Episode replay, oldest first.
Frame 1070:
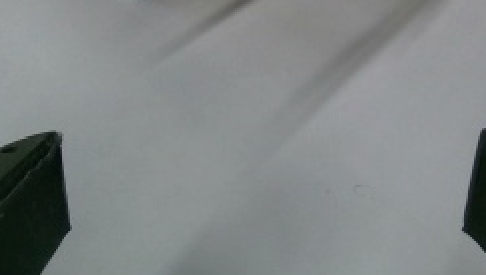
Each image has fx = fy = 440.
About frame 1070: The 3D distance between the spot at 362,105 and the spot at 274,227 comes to seventy-four millimetres.
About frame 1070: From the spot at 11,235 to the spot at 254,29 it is one hundred seventy-three millimetres.
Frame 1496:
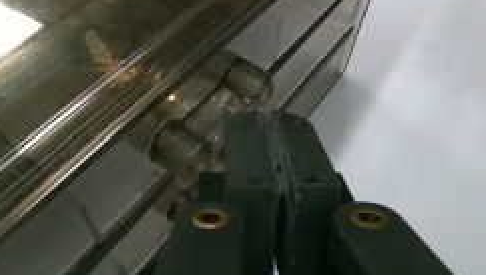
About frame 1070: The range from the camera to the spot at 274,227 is one hundred sixty-one millimetres.
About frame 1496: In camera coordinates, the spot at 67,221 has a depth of seventy-four millimetres.
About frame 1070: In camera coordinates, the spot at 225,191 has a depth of one hundred sixty-seven millimetres.
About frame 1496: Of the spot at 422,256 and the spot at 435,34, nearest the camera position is the spot at 422,256.
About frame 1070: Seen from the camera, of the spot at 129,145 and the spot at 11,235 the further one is the spot at 129,145.
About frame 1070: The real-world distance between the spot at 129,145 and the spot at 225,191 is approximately forty-three millimetres.
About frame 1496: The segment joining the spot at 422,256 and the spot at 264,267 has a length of twenty-seven millimetres.
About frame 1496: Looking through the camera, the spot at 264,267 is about seventy-nine millimetres away.
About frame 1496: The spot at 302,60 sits one hundred sixty-two millimetres from the camera.
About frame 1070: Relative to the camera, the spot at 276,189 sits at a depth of one hundred seventy millimetres.
